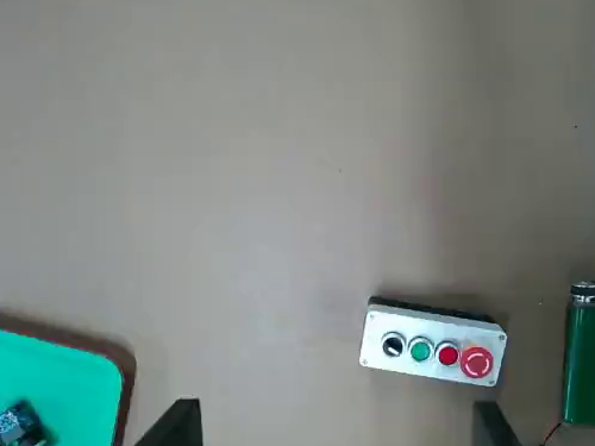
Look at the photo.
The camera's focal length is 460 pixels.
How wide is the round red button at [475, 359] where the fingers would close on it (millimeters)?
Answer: approx. 38 mm
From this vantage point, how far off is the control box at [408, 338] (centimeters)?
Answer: approx. 55.3 cm
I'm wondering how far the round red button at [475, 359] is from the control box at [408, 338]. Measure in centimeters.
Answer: approx. 8.1 cm
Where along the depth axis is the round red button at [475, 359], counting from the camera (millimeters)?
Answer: approx. 536 mm
